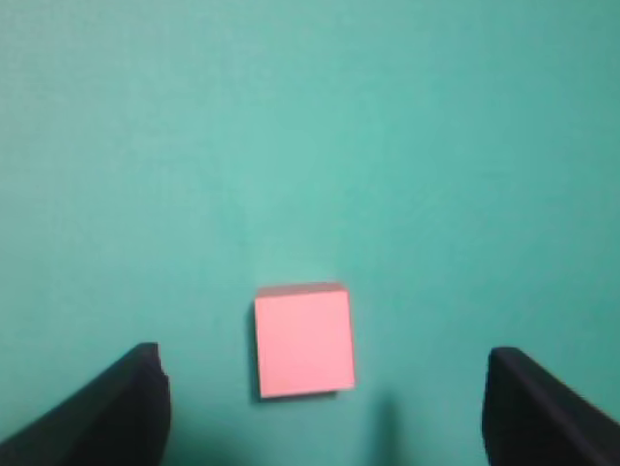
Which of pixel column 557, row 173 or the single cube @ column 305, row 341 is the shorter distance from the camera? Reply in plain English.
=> Of pixel column 557, row 173 and the single cube @ column 305, row 341, the camera is closer to the single cube @ column 305, row 341.
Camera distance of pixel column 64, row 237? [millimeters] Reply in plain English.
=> The range from the camera to pixel column 64, row 237 is 199 mm.
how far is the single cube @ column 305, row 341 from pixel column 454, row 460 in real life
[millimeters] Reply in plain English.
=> The distance of pixel column 454, row 460 from the single cube @ column 305, row 341 is about 80 mm.
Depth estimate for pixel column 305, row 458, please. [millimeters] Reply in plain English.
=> Pixel column 305, row 458 lies at roughly 204 mm from the camera.
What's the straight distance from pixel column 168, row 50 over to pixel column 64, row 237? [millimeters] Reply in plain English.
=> As the crow flies, pixel column 168, row 50 to pixel column 64, row 237 is 75 mm.
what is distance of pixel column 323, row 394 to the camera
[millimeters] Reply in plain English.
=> The estimated depth of pixel column 323, row 394 from the camera is 205 mm.
